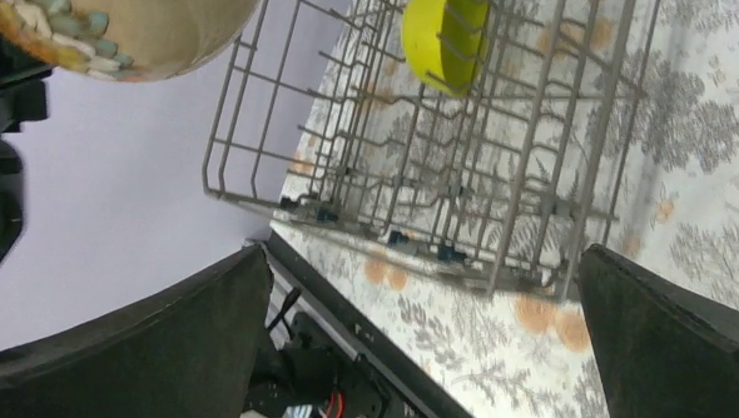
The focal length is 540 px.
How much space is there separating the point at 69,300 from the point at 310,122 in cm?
39.9

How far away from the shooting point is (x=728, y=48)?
0.353 metres

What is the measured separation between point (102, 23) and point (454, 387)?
420mm

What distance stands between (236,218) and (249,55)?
0.816 feet

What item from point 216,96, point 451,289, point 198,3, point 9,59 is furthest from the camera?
point 216,96

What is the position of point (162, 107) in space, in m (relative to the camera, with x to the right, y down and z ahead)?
(-0.268, -0.134, 0.730)

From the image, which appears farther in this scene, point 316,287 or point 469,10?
point 316,287

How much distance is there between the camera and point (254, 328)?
141mm

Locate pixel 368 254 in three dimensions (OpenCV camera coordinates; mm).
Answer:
(1, 52, 626)

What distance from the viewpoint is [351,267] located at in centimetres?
65.0

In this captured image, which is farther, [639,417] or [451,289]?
[451,289]

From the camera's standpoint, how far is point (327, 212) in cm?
69.1

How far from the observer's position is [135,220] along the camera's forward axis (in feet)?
2.537

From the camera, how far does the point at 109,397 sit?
0.261 feet

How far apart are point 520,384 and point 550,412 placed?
0.034m

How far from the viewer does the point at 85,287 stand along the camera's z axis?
771 millimetres

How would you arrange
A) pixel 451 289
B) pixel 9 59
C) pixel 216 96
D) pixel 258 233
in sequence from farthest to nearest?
pixel 258 233, pixel 216 96, pixel 451 289, pixel 9 59

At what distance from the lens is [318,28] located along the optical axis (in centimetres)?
79.5

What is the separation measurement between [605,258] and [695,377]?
0.150ft

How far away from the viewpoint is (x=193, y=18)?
0.615 feet

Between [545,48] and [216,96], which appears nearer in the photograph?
[545,48]

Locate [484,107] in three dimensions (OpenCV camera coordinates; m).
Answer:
(0.106, -0.094, 0.490)
